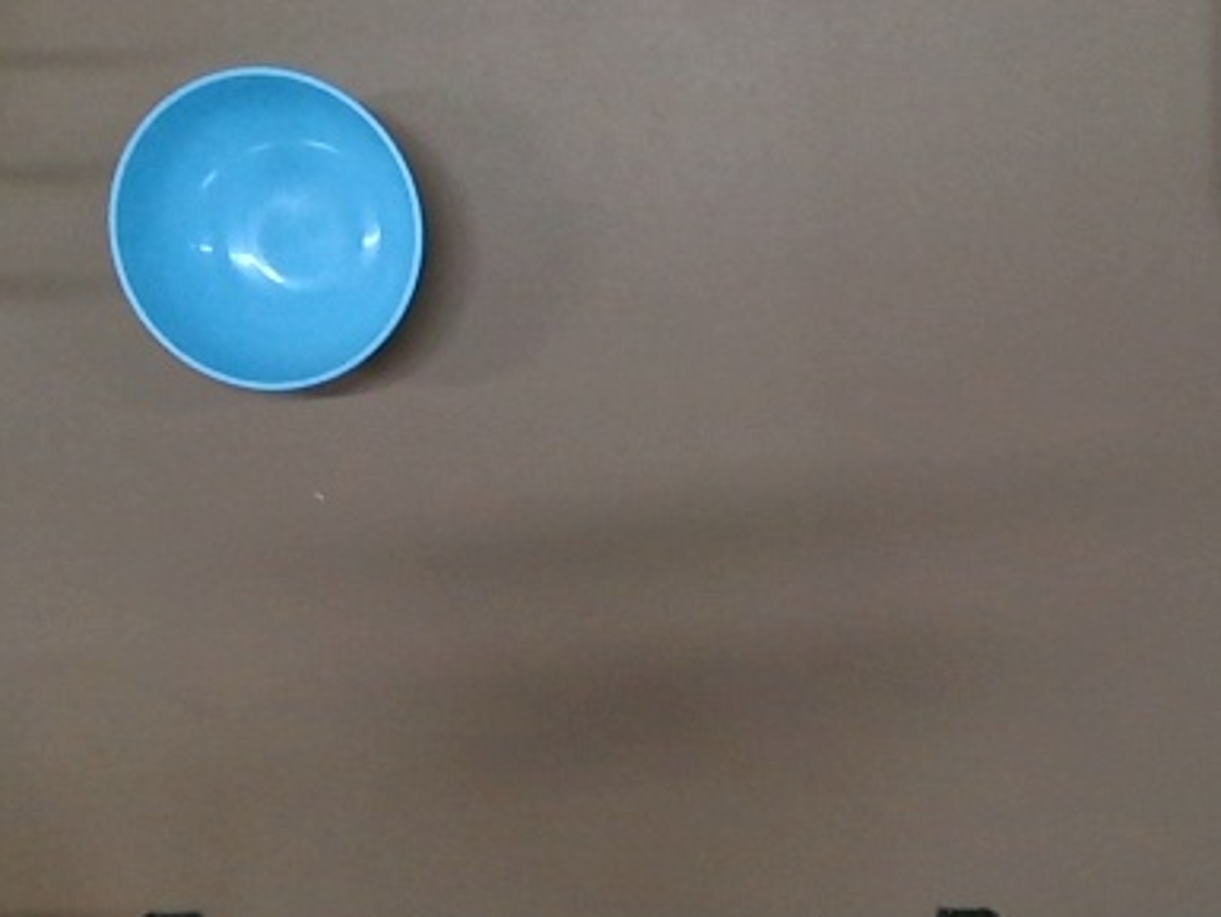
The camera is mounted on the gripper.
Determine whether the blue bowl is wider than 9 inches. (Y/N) N
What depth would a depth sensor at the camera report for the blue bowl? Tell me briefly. 22.0 inches from the camera.
